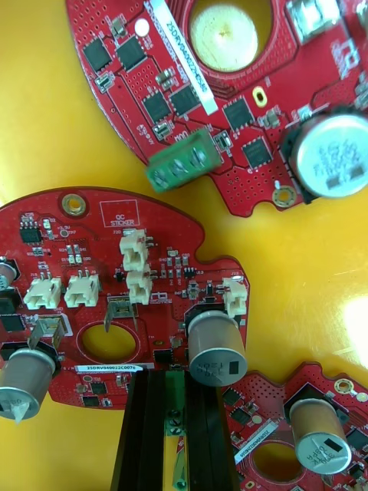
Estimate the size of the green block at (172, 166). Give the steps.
Real size ≈ 1.7 cm
Edges: (149, 178), (214, 146)
Size in the image = √((214 − 149)² + (178 − 146)²) = 72 px
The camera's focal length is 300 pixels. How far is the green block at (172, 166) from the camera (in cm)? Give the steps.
Distance = focal length × real size ÷ size in the image = 300 × 1.7 ÷ 72 = 7.1 cm
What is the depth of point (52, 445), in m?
0.130
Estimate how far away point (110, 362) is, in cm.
10.6
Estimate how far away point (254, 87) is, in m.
0.072
